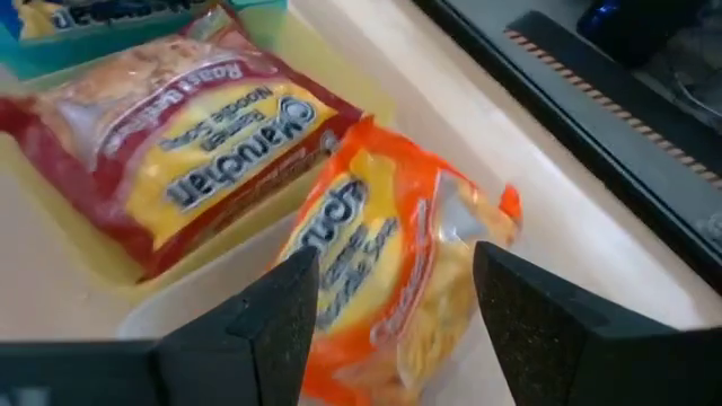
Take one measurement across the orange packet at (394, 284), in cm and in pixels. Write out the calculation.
True size: about 10.5 cm
Opposite edges: (292, 233), (468, 321)
Size in the image = sqrt((468 - 292)^2 + (321 - 233)^2) = 197 px
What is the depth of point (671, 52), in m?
2.299
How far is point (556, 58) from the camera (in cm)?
218.6
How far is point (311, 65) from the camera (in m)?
0.272
